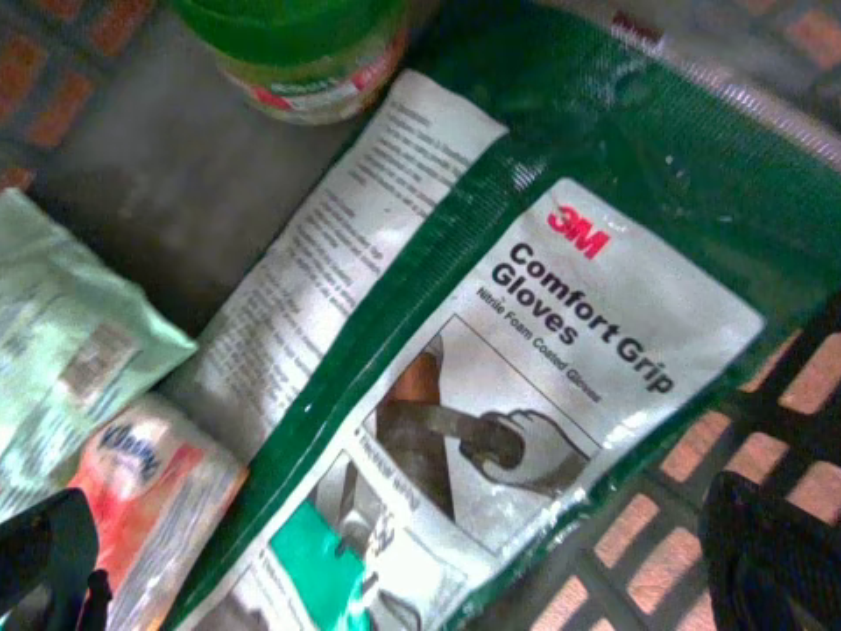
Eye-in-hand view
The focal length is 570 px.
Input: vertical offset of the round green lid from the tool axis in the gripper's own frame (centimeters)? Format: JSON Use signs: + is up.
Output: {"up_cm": 7.4}
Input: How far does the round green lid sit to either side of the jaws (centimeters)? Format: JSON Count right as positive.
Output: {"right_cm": -2.7}
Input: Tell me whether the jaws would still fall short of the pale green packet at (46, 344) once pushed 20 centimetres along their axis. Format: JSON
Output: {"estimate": false}
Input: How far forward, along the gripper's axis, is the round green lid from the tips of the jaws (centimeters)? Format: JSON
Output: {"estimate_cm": 7.5}
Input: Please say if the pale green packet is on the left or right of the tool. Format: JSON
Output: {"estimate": "left"}
